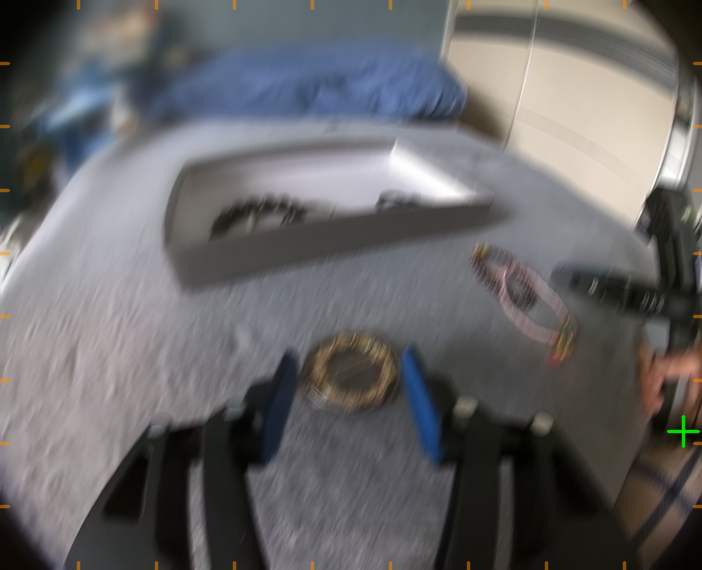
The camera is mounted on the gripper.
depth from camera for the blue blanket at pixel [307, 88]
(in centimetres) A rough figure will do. Maybe 76 cm.
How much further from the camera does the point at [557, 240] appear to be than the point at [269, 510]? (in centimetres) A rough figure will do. Close to 21 cm.
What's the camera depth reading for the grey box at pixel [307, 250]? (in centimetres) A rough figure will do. The grey box at pixel [307, 250] sits about 18 cm away.
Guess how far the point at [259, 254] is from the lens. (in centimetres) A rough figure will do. Around 16 cm.
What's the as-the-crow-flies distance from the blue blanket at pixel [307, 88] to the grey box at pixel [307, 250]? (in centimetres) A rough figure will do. The distance is about 90 cm.
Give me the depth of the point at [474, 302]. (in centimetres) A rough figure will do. Its depth is about 18 cm.
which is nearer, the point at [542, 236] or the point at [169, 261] The nearer one is the point at [169, 261].
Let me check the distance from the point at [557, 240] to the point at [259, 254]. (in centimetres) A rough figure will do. They're about 36 cm apart.
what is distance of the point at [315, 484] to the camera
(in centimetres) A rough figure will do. About 9 cm.
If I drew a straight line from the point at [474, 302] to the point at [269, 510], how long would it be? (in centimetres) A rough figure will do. That's roughly 17 cm.
